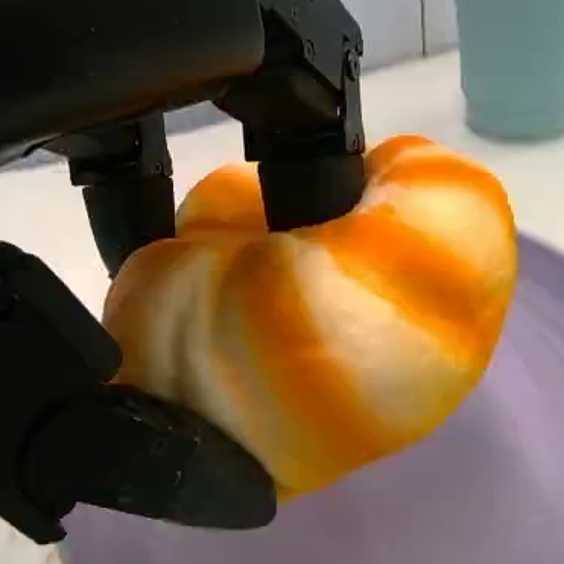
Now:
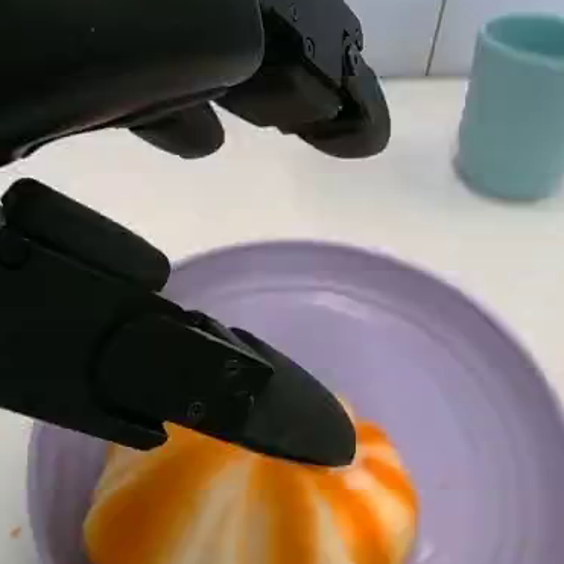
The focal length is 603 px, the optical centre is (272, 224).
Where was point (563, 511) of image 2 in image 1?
out of view
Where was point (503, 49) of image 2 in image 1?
out of view
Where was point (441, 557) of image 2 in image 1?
[529, 500]
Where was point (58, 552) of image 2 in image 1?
[86, 558]
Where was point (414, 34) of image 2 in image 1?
[399, 14]
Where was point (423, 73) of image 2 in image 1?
[420, 53]
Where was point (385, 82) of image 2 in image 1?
[382, 69]
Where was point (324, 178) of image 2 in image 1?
hidden
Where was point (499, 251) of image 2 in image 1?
[531, 188]
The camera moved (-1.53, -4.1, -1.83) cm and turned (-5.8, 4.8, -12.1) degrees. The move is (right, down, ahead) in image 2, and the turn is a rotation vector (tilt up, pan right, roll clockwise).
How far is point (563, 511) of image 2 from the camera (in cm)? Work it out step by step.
Match in image 1: out of view, so can't triangulate
Depth ~ 21.0 cm
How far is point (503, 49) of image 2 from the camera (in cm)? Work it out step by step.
Match in image 1: out of view, so can't triangulate
Depth ~ 32.7 cm
